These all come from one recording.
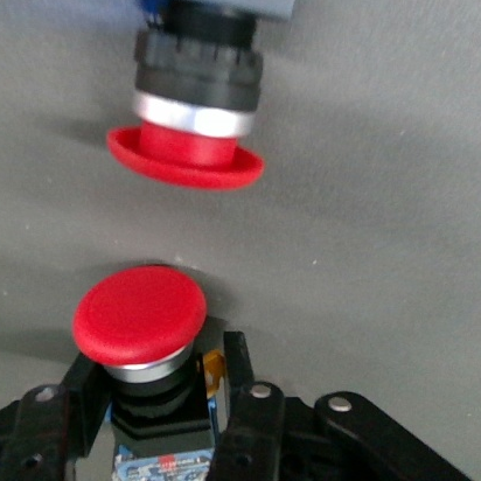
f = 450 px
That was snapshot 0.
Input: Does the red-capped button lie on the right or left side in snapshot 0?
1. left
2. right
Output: 1
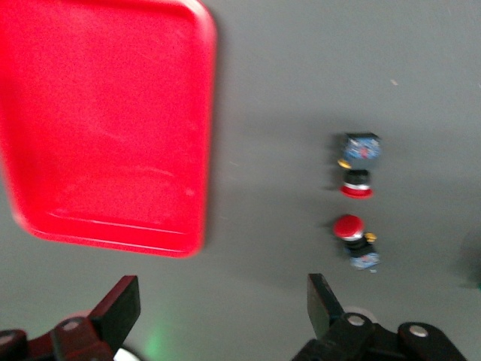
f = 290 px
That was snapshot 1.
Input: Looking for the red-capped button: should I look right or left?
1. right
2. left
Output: 1
